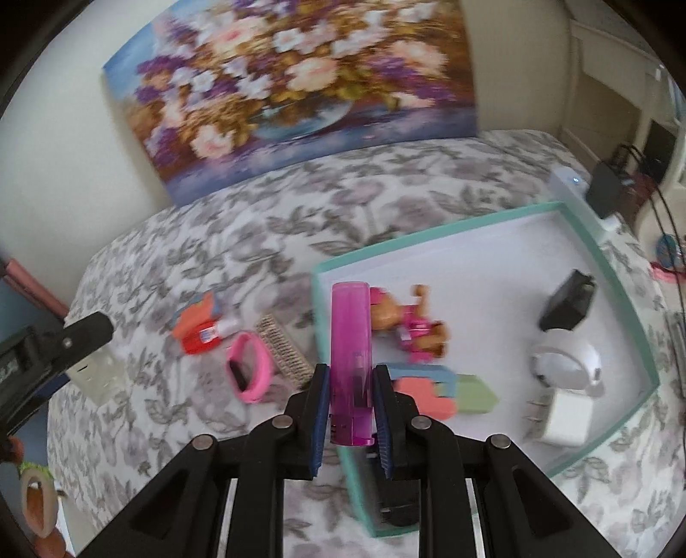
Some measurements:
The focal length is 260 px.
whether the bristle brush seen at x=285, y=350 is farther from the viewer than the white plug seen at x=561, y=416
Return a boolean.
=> True
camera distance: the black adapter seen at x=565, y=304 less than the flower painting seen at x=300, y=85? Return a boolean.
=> True
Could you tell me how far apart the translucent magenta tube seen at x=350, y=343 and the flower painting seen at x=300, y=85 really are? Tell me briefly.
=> Straight line: 38.4 cm.
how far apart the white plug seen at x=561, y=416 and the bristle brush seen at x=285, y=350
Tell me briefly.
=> Around 23.3 cm, point to point.
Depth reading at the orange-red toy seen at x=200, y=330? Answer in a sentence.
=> The orange-red toy seen at x=200, y=330 sits about 25.0 cm away.
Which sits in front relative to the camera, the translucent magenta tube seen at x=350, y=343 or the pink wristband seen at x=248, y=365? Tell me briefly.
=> The translucent magenta tube.
